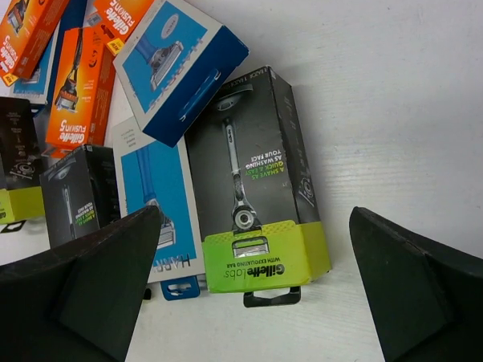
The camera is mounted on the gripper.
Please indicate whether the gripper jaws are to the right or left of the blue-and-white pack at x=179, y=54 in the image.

right

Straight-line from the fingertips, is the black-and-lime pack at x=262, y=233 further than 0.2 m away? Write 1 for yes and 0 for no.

0

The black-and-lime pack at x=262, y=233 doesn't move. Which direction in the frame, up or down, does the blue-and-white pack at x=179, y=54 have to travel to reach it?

down

